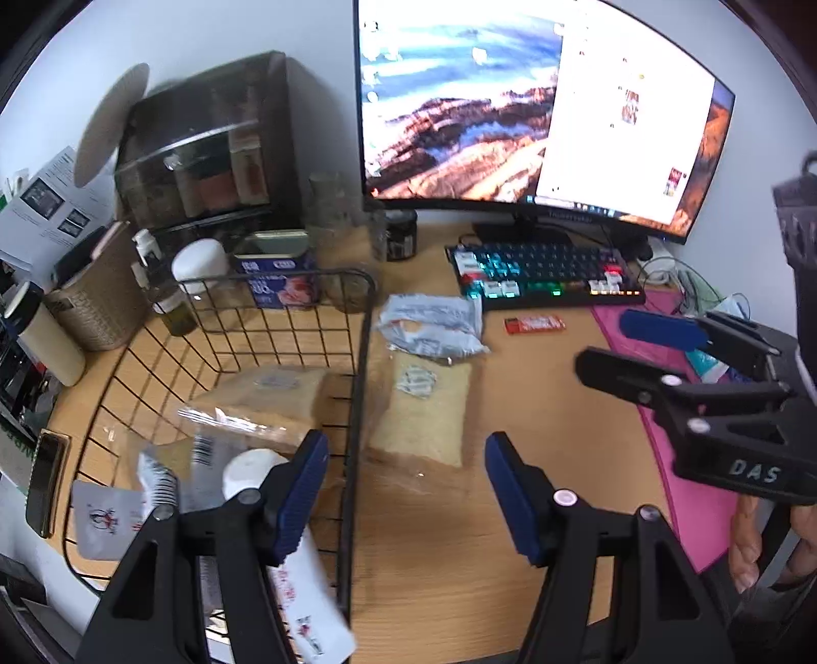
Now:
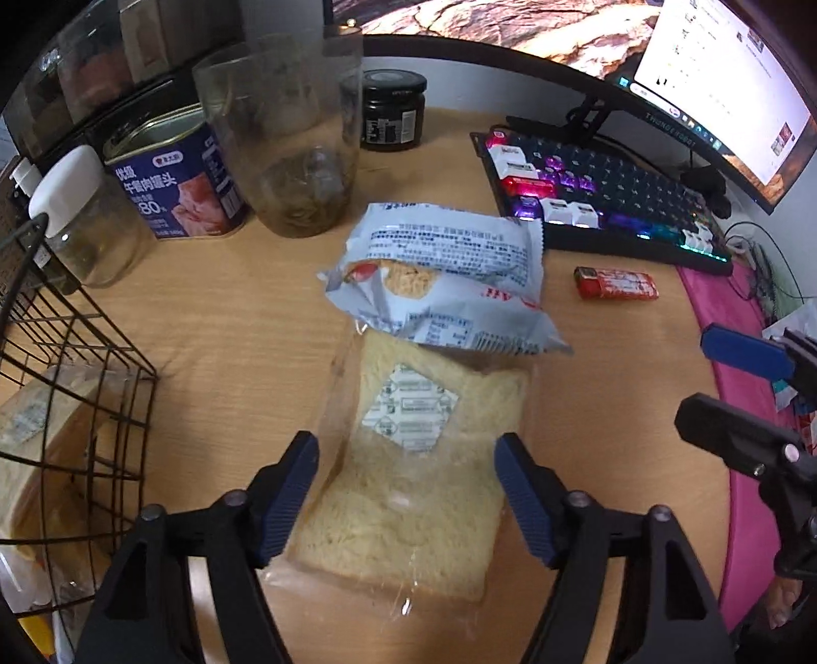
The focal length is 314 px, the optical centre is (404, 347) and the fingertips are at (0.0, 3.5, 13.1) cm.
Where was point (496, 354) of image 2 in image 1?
[453, 355]
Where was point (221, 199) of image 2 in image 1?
[310, 290]
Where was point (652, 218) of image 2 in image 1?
[563, 279]
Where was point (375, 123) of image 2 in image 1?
[389, 245]
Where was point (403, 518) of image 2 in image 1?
[417, 426]
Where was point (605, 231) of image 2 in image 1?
[525, 295]
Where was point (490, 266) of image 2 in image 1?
[451, 321]
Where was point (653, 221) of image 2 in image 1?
[563, 281]
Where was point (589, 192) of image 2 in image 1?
[515, 274]
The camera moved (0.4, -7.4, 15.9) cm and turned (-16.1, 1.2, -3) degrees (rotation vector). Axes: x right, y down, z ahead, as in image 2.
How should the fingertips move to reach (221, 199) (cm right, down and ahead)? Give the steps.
In image 1: (310, 290)
Lens distortion: too large to triangulate
Estimated depth ~ 15.7 cm
Right of the camera ~ -11.5 cm
Down from the camera ~ -9.3 cm
From the fingertips = (right, down, depth) - fingertips = (-11.5, -9.3, 15.7) - (0.0, 3.5, 13.1) = (-11.5, -12.8, 2.6) cm
Between the fingers? no
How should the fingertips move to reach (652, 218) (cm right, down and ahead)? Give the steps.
In image 1: (563, 279)
Lens distortion: too large to triangulate
Estimated depth ~ 18.8 cm
Right of the camera ~ 21.1 cm
Down from the camera ~ -11.0 cm
From the fingertips = (right, down, depth) - fingertips = (21.1, -11.0, 18.8) - (0.0, 3.5, 13.1) = (21.1, -14.5, 5.7) cm
Between the fingers? no
